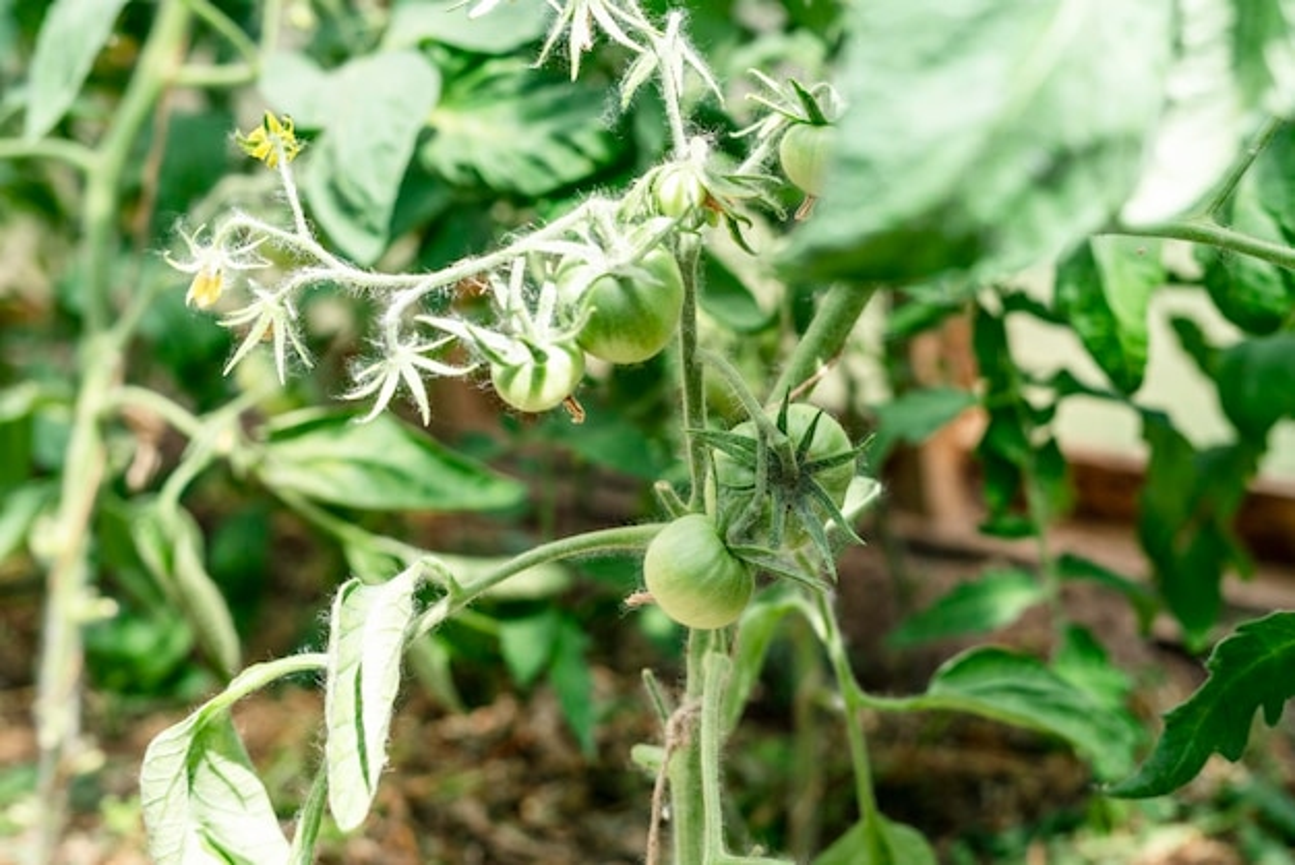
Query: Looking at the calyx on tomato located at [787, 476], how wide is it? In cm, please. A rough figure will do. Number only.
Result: 5
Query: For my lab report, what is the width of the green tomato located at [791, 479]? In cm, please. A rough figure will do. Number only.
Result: 3
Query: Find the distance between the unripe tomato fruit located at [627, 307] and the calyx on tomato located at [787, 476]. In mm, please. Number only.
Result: 58
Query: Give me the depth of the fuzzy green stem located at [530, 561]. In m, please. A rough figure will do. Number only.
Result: 0.56
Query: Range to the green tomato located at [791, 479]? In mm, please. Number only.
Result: 533
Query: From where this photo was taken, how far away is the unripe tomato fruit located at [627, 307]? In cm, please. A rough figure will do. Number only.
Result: 52
